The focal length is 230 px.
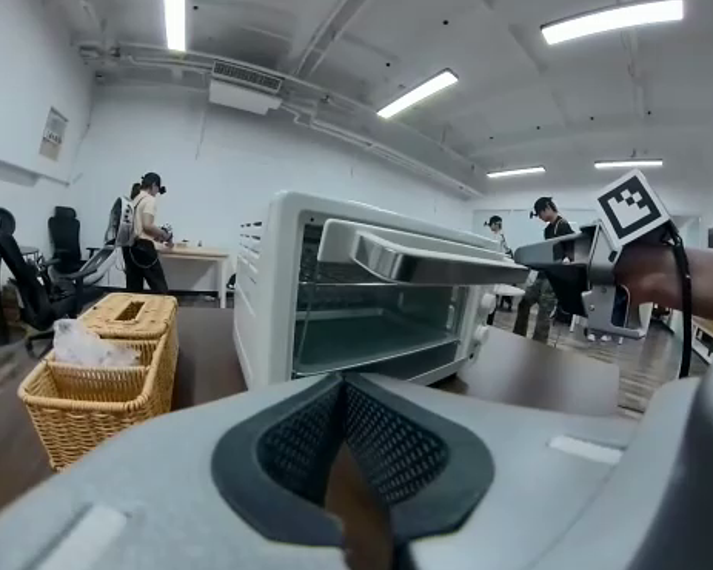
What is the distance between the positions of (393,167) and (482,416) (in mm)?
5052

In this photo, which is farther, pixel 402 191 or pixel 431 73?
pixel 402 191

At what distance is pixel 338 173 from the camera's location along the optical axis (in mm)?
3815

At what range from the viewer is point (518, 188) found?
4.913m

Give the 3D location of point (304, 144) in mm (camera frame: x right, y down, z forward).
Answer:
(-849, -2321, 3371)

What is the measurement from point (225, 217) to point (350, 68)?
9.550ft

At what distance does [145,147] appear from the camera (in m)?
2.140

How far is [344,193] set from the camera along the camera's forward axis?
3962mm

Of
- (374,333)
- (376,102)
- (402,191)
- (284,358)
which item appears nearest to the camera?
(284,358)

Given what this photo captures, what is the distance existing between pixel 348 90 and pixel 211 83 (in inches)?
85.54

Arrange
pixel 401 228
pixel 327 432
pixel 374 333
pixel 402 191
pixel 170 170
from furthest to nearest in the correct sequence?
pixel 402 191 → pixel 170 170 → pixel 374 333 → pixel 401 228 → pixel 327 432

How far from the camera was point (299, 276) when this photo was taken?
0.216 metres

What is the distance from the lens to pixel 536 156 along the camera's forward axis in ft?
14.196

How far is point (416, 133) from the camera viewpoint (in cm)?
357.2

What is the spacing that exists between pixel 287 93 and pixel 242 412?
387.0 cm

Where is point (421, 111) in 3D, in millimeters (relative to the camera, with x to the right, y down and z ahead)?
(1248, -3184, 3592)

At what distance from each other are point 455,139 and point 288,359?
5.777 metres

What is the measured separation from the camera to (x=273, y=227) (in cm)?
18.4

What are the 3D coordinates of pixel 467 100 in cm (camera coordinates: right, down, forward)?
(193.9, -306.8, 307.4)

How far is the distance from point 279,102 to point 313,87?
527mm

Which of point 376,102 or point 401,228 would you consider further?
point 376,102

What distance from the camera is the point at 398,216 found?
0.249 meters

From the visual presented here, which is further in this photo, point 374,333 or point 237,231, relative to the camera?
point 237,231
